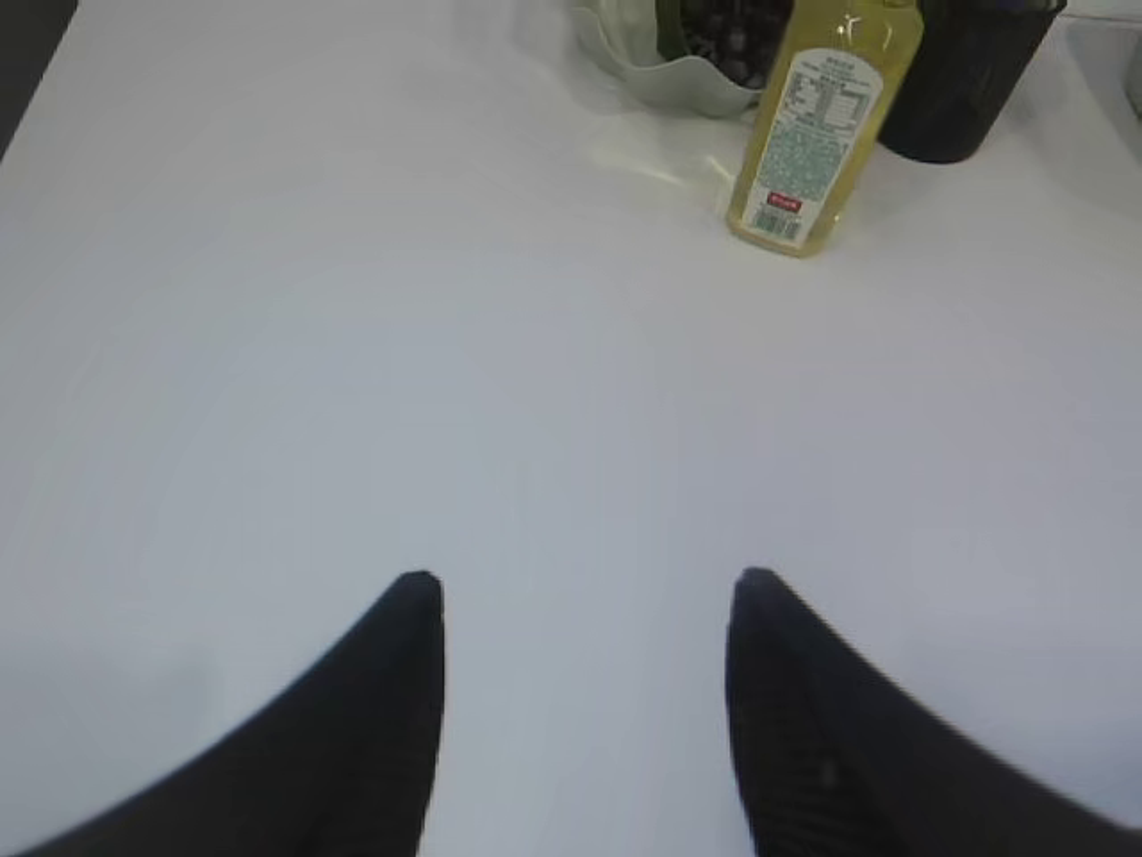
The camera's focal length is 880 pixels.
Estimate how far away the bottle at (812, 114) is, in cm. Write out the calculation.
Actual span ≈ 5.9 cm
Endpoints: (763, 98), (876, 136)
Span in the image = sqrt((876 - 763)^2 + (136 - 98)^2) = 119 px
Depth = focal length * actual span / span in the image = 880 * 5.9 / 119 = 43.6 cm
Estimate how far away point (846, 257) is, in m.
0.507
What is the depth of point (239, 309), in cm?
44.6
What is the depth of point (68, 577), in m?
0.360
